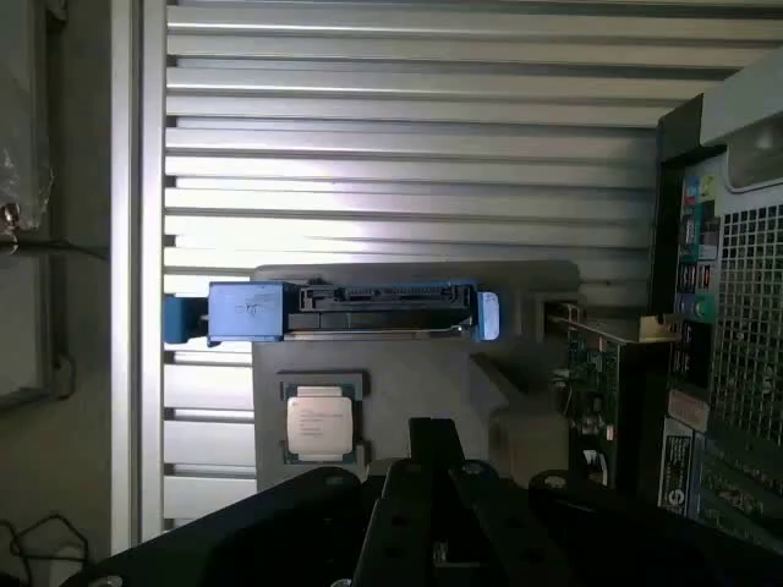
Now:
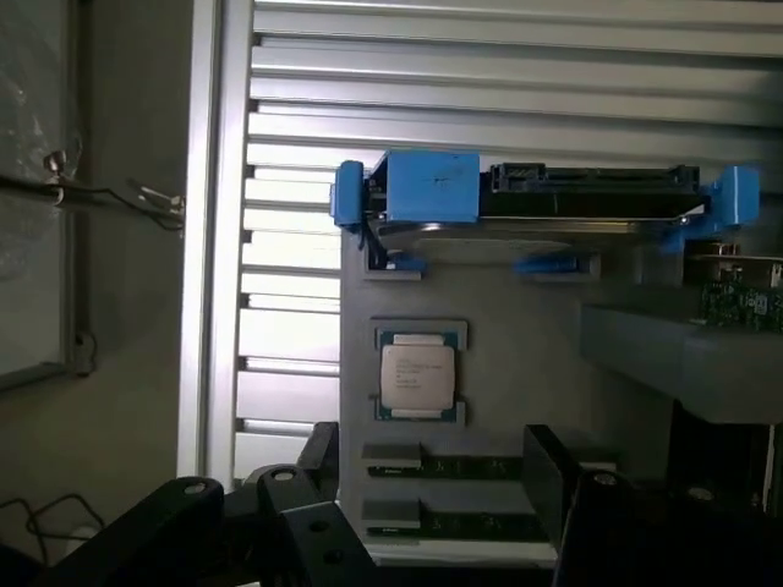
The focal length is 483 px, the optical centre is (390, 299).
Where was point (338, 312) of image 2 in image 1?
[251, 367]
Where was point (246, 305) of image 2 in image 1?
[170, 360]
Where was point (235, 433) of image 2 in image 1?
[164, 478]
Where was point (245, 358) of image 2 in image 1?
[172, 409]
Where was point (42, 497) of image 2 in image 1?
[25, 518]
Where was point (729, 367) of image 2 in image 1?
[514, 442]
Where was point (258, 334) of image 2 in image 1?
[184, 385]
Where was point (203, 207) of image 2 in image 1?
[127, 274]
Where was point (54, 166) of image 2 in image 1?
[9, 217]
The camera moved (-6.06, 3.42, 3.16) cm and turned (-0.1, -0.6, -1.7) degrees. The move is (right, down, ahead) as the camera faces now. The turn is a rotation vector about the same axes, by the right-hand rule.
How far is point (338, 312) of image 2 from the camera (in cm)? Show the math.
In image 1: (251, 367)
Lens distortion: small
With the camera's turn undone = (251, 367) rotated by (0.1, 0.6, 1.7) degrees = (255, 362)
Shift in x = 255 - 338 = -83 px
Pixels from centre = 255 - 390 = -135 px
Depth = (focal length * move right - pixels from centre * move ahead) / shift = (483 * (-6.06) - (-135) * 3.16) / (-83) = (-2926.98 - (-426.6)) / (-83) = -2500.38 / (-83) = 30.1 cm
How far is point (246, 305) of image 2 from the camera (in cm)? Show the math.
In image 1: (170, 360)
Lens distortion: small
With the camera's turn undone = (170, 360) rotated by (0.1, 0.6, 1.7) degrees = (174, 352)
Shift in x = 174 - 246 = -72 px
Pixels from centre = 174 - 390 = -216 px
Depth = (focal length * move right - pixels from centre * move ahead) / shift = (483 * (-6.06) - (-216) * 3.16) / (-72) = (-2926.98 - (-682.56)) / (-72) = -2244.42 / (-72) = 31.2 cm
